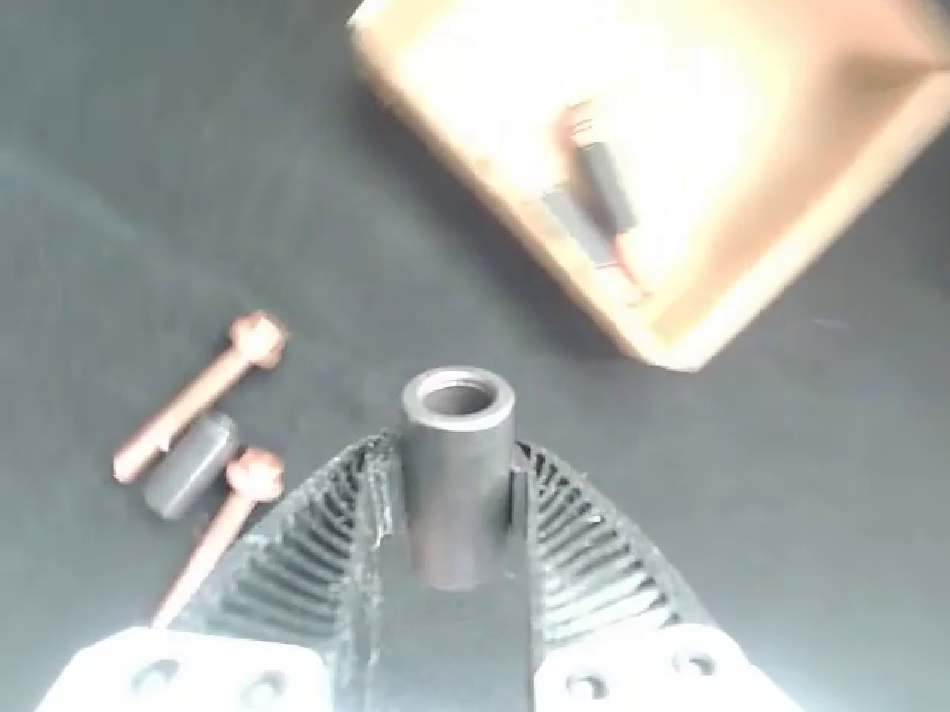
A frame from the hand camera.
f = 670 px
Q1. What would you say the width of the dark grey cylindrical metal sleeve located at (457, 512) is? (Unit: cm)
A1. About 1.9 cm.

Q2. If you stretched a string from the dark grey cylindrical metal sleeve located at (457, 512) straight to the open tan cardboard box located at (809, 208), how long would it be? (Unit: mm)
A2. About 189 mm.

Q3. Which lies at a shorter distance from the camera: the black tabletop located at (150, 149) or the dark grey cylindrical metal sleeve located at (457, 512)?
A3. The dark grey cylindrical metal sleeve.

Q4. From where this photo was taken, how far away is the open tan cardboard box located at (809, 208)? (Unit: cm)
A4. About 24.0 cm.

